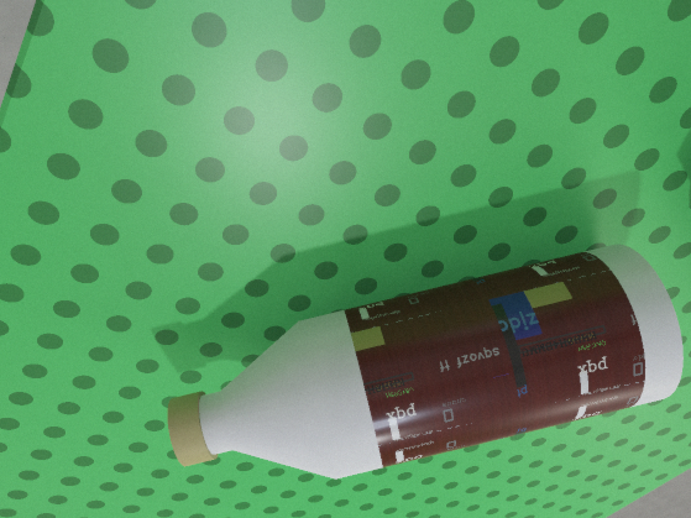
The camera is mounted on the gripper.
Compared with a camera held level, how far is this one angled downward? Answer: 48°
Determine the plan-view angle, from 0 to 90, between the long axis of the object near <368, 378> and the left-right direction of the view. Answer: 9°
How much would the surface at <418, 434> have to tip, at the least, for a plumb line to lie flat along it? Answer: 77°
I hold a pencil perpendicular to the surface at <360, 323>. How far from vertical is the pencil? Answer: 78°
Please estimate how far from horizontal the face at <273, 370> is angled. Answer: 88°
